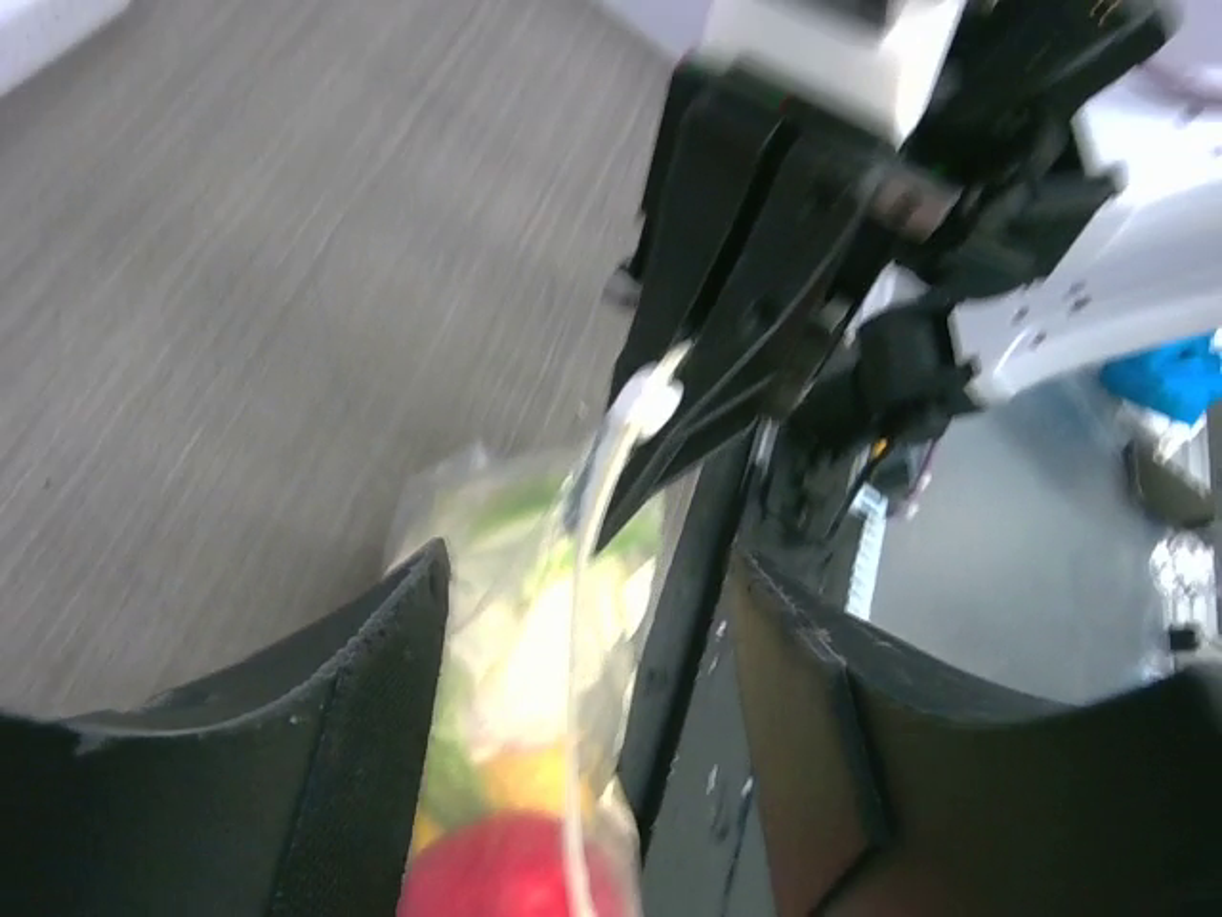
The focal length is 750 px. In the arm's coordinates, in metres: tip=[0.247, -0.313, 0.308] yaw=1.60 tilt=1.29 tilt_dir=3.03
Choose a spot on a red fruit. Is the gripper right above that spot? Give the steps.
Red fruit: pixel (499, 868)
Going straight down, the gripper lands at: (363, 684)
Error right in the picture ≈ 0.019 m
Error up in the picture ≈ -0.068 m
Picture right, in the arm's axes = (cos(yaw), sin(yaw)) = (cos(1.60), sin(1.60)) = (-0.029, 1.000)
Picture up, in the arm's axes = (-sin(yaw), cos(yaw)) = (-1.000, -0.029)
Move = error right × picture right + error up × picture up = 0.019 × (-0.029, 1.000) + (-0.068) × (-1.000, -0.029) = (0.067, 0.021) m
Target = tip + move = (0.247, -0.313) + (0.067, 0.021) = (0.314, -0.292) m
Distance to move = √(0.067² + 0.021²) = 0.070 m
Lined up (within 0.02 m)? 0.070 ≥ 0.02, so no
